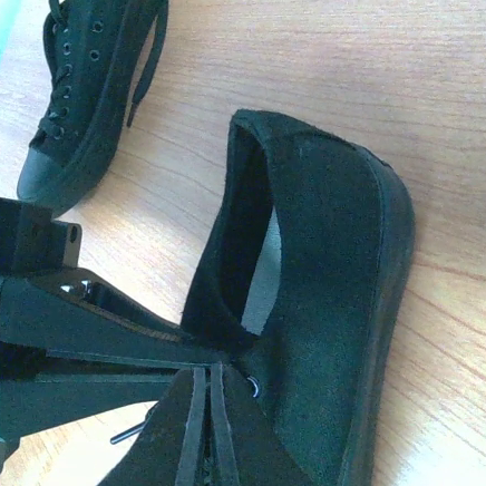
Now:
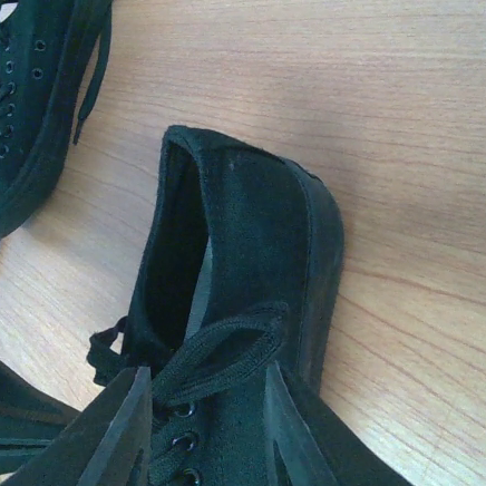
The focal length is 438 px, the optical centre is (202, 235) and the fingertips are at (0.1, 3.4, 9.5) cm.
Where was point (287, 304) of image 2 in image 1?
[355, 296]
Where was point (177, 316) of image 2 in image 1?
[236, 304]
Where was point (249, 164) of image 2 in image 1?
[318, 150]
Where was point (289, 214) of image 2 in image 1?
[360, 203]
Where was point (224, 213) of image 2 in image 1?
[293, 201]
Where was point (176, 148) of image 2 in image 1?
[243, 133]
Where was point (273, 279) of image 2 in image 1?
[342, 269]
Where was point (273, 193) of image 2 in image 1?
[344, 181]
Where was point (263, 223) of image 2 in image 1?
[333, 212]
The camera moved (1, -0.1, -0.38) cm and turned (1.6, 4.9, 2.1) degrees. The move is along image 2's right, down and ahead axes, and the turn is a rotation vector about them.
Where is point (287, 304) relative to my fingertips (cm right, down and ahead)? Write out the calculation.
Same point in image 1: (355, 296)
Lens distortion: small
Corrected for the turn = (355, 296) rotated by (-1.6, -4.9, -2.1) degrees = (317, 302)
Shift in x = 317 - 287 = 30 px
Pixels from centre = 317 - 202 = 115 px
Depth = (focal length × move right - pixels from centre × move ahead) / shift = (438 × 1 - 115 × (-0.38)) / 30 = (438 - (-43.7)) / 30 = 481.7 / 30 = 16.1 cm
Right of the camera = (x - centre x) × depth / focal length = (287 - 202) × 16.1 / 438 = 3.1 cm
Down from the camera = (y - centre y) × depth / focal length = (304 - 235) × 16.1 / 438 = 2.5 cm
Offset = (right, down, depth) - fingertips = (3.1, 2.5, 16.1) - (0.1, 3.4, 9.5) = (3.0, -0.9, 6.6) cm
Would the fingertips close on that exact spot? no
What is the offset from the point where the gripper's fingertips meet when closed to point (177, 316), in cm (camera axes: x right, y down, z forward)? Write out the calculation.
Same point in image 1: (236, 304)
Lens distortion: small
Corrected for the turn = (236, 304) rotated by (-1.6, -4.9, -2.1) degrees = (201, 316)
Shift in x = 201 - 177 = 24 px
Pixels from centre = 201 - 202 = -1 px
Depth = (focal length × move right - pixels from centre × move ahead) / shift = (438 × 1 - (-1) × (-0.38)) / 24 = (438 - 0.38) / 24 = 437.62 / 24 = 18.2 cm
Right of the camera = (x - centre x) × depth / focal length = (177 - 202) × 18.2 / 438 = -1.0 cm
Down from the camera = (y - centre y) × depth / focal length = (316 - 235) × 18.2 / 438 = 3.4 cm
Offset = (right, down, depth) - fingertips = (-1.0, 3.4, 18.2) - (0.1, 3.4, 9.5) = (-1.1, 0.0, 8.7) cm
Would the fingertips close on that exact spot? no
